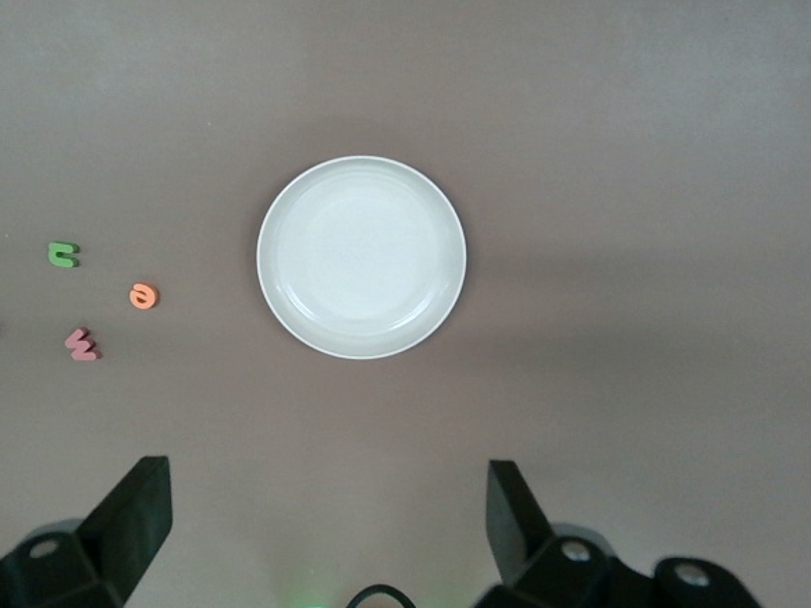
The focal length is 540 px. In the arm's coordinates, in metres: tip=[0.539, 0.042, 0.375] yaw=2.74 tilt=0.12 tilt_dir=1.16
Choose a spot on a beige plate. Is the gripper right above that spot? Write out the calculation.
Beige plate: at (360, 255)
Going straight down, the gripper lands at: (354, 248)
Gap right in the picture ≈ 0.005 m
Gap up in the picture ≈ -0.008 m
Picture right, in the arm's axes = (cos(yaw), sin(yaw)) = (cos(2.74), sin(2.74)) = (-0.920, 0.391)
Picture up, in the arm's axes = (-sin(yaw), cos(yaw)) = (-0.391, -0.920)
Move = gap right × picture right + gap up × picture up = 0.005 × (-0.920, 0.391) + (-0.008) × (-0.391, -0.920) = (-0.001, 0.009) m
New position = tip + move = (0.539, 0.042) + (-0.001, 0.009) = (0.538, 0.051) m
Distance to move = √((-0.001)² + 0.009²) = 0.009 m
Lined up (within 0.02 m)? 0.009 < 0.02, so yes
